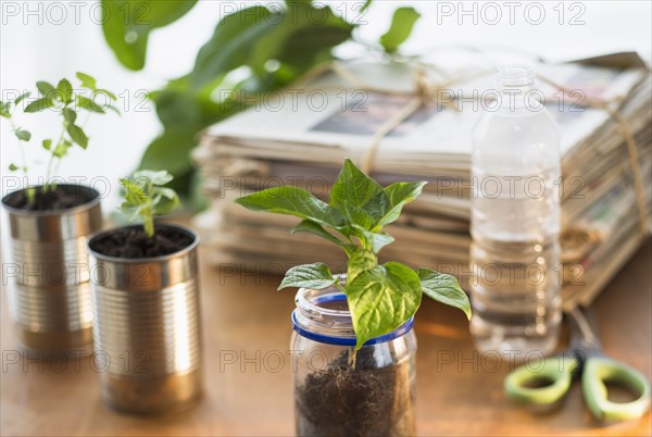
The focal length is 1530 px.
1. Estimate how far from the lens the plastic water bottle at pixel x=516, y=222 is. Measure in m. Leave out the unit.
1.087
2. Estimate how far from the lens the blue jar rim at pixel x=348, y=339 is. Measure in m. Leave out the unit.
0.859
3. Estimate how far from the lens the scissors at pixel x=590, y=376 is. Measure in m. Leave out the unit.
0.986
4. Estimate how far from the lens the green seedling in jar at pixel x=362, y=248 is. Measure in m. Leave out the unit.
0.861
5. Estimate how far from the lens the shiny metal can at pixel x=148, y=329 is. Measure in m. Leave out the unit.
0.958
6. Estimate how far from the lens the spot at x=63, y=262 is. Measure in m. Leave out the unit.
1.036
